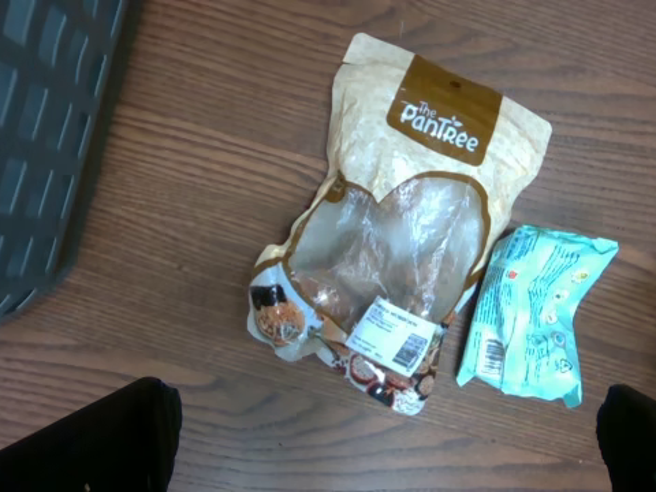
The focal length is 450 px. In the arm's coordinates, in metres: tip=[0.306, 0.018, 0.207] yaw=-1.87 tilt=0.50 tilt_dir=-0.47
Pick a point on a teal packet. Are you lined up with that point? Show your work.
Teal packet: at (545, 267)
Where the gripper would land: (355, 312)
Error right in the image ≈ 0.122 m
Error up in the image ≈ 0.029 m
Image right, in the arm's axes = (cos(yaw), sin(yaw)) = (cos(-1.87), sin(-1.87)) = (-0.295, -0.956)
Image up, in the arm's axes = (-sin(yaw), cos(yaw)) = (0.956, -0.295)
Move = error right × image right + error up × image up = 0.122 × (-0.295, -0.956) + 0.029 × (0.956, -0.295) = (-0.008, -0.125) m
Target = tip + move = (0.306, 0.018) + (-0.008, -0.125) = (0.298, -0.107) m
Distance to move = √((-0.008)² + (-0.125)²) = 0.125 m
Lined up (within 0.02 m)? 0.125 ≥ 0.02, so no
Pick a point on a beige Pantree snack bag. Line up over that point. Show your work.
Beige Pantree snack bag: at (361, 287)
Where the gripper would land: (355, 312)
Error right in the image ≈ 0.003 m
Error up in the image ≈ 0.015 m
Image right, in the arm's axes = (cos(yaw), sin(yaw)) = (cos(-1.87), sin(-1.87)) = (-0.295, -0.956)
Image up, in the arm's axes = (-sin(yaw), cos(yaw)) = (0.956, -0.295)
Move = error right × image right + error up × image up = 0.003 × (-0.295, -0.956) + 0.015 × (0.956, -0.295) = (0.013, -0.007) m
Target = tip + move = (0.306, 0.018) + (0.013, -0.007) = (0.319, 0.011) m
Distance to move = √(0.013² + (-0.007)²) = 0.015 m
Lined up already (within 0.02 m)? 0.015 < 0.02, so yes
